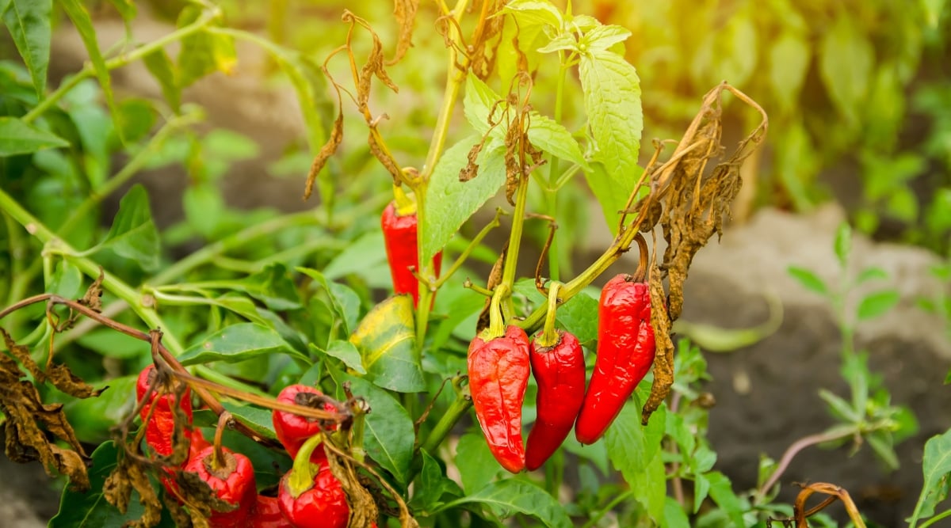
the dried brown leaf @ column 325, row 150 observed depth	56cm.
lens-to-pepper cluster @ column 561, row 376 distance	53cm.
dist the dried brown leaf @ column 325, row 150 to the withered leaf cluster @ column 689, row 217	17cm.
